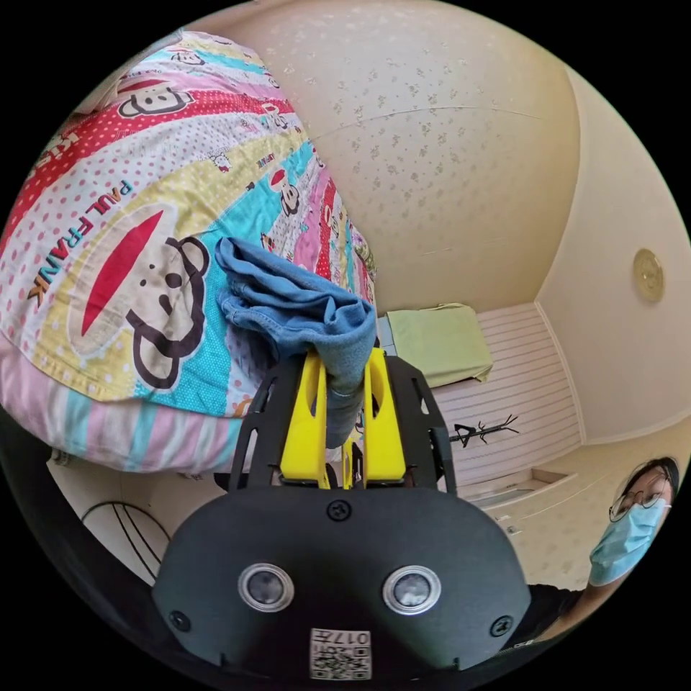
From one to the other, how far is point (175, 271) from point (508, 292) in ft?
11.558

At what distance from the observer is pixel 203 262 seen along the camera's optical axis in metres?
0.265

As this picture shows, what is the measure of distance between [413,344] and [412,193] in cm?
175.3

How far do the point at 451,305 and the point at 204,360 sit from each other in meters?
2.995

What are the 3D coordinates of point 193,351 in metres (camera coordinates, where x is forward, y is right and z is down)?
(0.228, -0.207, -0.002)

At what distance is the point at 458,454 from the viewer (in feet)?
7.409

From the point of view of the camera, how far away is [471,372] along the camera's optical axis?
7.625 ft

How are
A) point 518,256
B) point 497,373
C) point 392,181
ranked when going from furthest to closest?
point 497,373, point 518,256, point 392,181

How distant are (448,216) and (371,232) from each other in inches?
30.29

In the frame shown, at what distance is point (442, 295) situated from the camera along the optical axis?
98.76 inches

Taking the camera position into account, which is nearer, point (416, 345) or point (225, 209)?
point (225, 209)

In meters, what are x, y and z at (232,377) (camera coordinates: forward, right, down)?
(0.269, -0.169, 0.036)

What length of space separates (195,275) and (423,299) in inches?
107.04

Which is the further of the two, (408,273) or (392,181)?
(408,273)

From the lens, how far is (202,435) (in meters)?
0.222

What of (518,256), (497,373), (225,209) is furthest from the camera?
(497,373)

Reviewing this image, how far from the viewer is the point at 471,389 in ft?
8.333

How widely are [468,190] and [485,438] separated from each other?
2.856m

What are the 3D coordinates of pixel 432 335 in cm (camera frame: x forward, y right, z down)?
(253.6, 111.8, -23.7)

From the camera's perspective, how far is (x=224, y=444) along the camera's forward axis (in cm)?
25.2

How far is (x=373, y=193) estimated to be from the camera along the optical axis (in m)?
1.381

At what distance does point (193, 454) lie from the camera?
210mm

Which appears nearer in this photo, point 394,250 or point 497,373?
point 394,250
